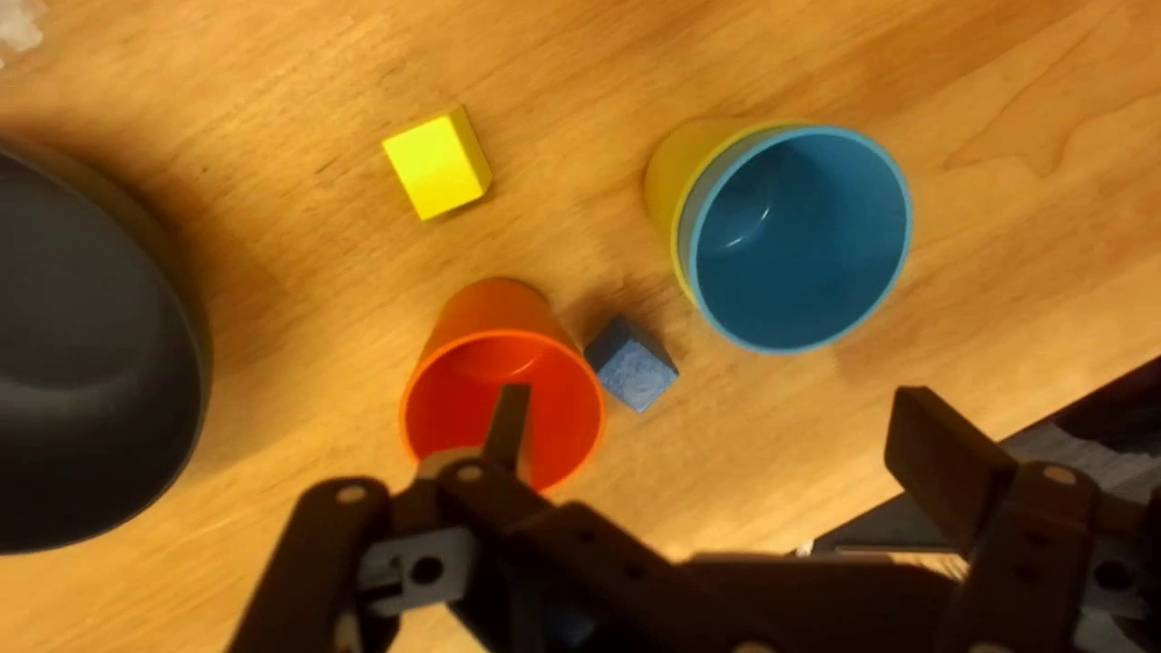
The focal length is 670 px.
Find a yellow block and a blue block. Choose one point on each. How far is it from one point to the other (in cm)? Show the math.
Yellow block: pixel (439, 162), depth ≈ 26.1 cm
Blue block: pixel (632, 364), depth ≈ 31.3 cm
Difference across the image ≈ 11.4 cm
Depth difference = 31.3 − 26.1 = 5.2 cm
Distance = √(difference across the image² + depth difference²) = √(11.4² + 5.2²) = 12.5 cm
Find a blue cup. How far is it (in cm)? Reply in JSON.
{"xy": [802, 240], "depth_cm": 27.3}
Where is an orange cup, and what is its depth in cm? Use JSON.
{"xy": [490, 358], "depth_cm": 33.2}
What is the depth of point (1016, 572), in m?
0.084
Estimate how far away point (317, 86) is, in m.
0.269
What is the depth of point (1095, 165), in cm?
33.8
